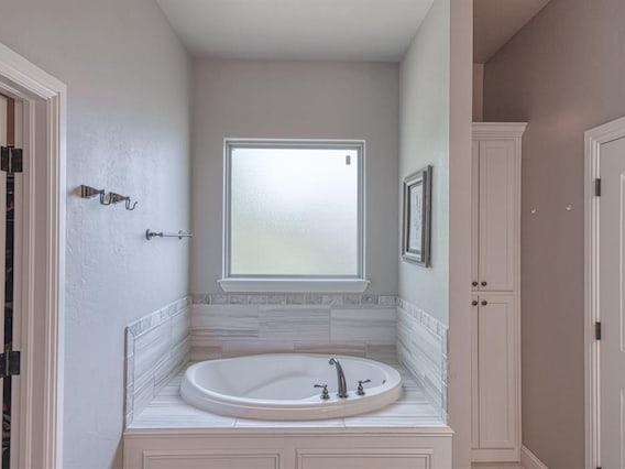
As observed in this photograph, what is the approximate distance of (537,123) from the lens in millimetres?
2662

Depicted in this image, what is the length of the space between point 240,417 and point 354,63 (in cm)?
251

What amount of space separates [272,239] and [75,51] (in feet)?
6.22

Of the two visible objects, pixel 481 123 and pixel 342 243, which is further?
pixel 342 243

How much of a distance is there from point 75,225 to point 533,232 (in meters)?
2.53

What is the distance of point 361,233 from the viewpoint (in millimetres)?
3188

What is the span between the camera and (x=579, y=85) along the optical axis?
230 cm

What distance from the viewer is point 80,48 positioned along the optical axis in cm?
154

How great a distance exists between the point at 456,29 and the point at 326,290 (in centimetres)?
186

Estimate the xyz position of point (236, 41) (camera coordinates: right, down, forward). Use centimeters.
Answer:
(-52, -130, 282)

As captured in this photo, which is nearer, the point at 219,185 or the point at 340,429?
the point at 340,429

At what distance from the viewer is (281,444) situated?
6.62 ft

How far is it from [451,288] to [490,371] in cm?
97

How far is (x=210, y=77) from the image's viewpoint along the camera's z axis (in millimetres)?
3095

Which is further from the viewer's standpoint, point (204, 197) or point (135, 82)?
point (204, 197)

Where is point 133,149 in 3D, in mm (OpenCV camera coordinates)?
(-877, -418, 2048)

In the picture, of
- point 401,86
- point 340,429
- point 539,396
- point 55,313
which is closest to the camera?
point 55,313

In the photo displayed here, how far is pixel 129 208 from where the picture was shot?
195cm

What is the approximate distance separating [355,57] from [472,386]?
94.4 inches

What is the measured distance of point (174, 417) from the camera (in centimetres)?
210

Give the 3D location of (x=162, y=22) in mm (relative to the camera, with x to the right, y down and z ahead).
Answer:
(-885, -1248, 2462)

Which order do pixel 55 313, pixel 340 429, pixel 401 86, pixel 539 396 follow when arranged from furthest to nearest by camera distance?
1. pixel 401 86
2. pixel 539 396
3. pixel 340 429
4. pixel 55 313

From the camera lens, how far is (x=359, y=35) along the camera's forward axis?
8.97ft
